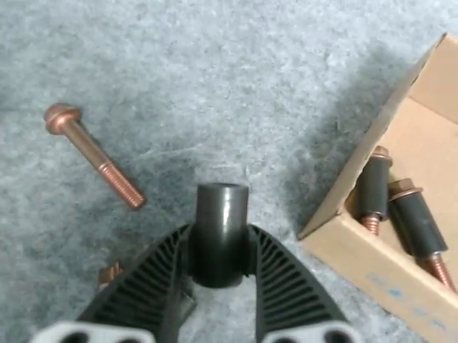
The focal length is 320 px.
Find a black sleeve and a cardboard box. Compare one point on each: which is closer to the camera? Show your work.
Black sleeve: at (221, 222), depth ≈ 11.5 cm
Cardboard box: at (379, 267), depth ≈ 13.9 cm
Depths: 11.5 < 13.9
Closer to the camera: black sleeve
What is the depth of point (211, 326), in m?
0.15
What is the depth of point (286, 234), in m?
0.18
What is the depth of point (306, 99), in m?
0.22
